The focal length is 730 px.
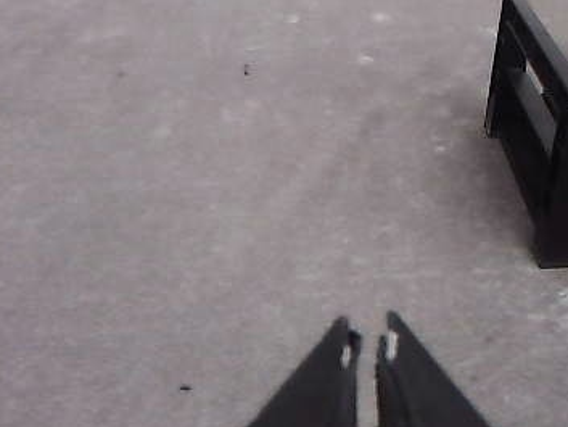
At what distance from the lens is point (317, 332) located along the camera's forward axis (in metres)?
0.28

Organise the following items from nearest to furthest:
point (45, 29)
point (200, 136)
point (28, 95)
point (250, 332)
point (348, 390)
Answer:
point (348, 390) < point (250, 332) < point (200, 136) < point (28, 95) < point (45, 29)

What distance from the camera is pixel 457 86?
43.8cm

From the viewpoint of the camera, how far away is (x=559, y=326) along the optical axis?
0.28 m

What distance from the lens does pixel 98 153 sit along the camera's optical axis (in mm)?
389

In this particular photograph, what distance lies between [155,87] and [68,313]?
0.621 feet

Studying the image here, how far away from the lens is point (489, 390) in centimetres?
25.3

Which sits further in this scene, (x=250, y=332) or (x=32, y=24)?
(x=32, y=24)

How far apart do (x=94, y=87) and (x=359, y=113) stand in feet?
0.53

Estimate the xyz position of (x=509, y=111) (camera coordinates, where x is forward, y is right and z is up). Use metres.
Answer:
(0.368, 0.117, 0.052)

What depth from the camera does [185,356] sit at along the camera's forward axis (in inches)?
10.81

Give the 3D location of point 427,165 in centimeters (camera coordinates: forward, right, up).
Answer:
(37.0, 7.3, 2.5)

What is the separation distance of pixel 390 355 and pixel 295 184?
25.4 cm

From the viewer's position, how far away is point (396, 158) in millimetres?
375

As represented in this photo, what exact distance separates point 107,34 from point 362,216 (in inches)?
10.61

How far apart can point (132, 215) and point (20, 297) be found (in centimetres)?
6.1

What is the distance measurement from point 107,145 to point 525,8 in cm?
22.5

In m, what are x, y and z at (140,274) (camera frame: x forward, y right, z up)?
(0.312, -0.058, -0.025)

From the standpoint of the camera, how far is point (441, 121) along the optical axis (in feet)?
1.32

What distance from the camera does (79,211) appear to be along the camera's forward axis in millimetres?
350

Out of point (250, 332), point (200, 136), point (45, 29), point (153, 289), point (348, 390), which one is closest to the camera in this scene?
point (348, 390)

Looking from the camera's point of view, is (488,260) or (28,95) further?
(28,95)

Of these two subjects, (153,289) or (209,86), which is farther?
(209,86)
